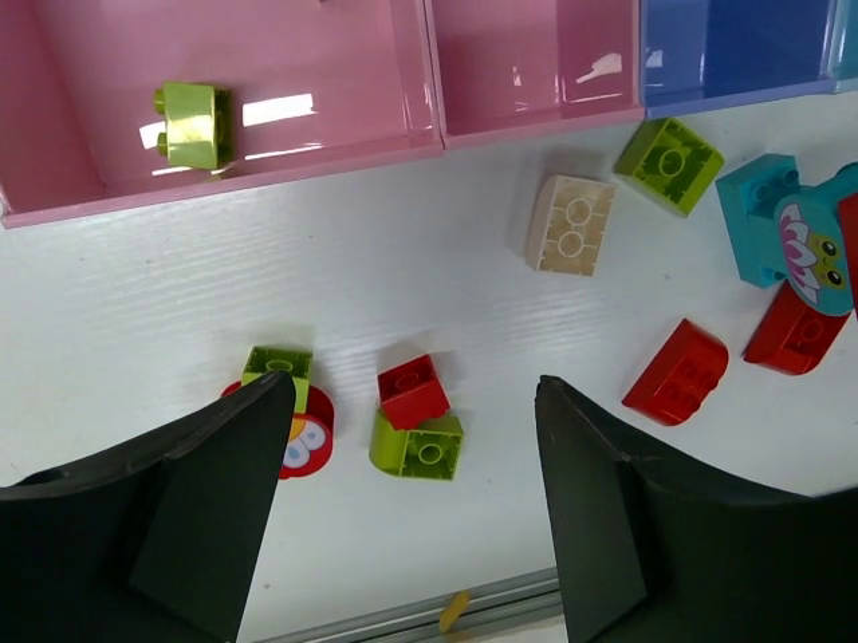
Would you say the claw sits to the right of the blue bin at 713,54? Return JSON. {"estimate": false}
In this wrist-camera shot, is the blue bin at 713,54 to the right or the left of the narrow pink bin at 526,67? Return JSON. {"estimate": "right"}
